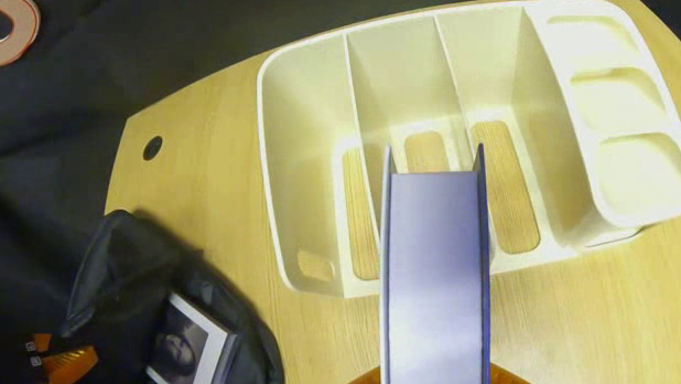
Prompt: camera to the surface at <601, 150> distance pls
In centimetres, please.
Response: 20.3 cm.

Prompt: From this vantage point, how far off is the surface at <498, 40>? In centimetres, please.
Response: 28.3 cm.

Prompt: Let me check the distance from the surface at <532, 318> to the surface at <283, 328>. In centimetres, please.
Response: 28.8 cm.

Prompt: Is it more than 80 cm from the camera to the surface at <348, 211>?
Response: Nope.

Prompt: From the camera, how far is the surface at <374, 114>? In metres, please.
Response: 0.361 m.

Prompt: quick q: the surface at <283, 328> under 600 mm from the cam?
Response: Yep.

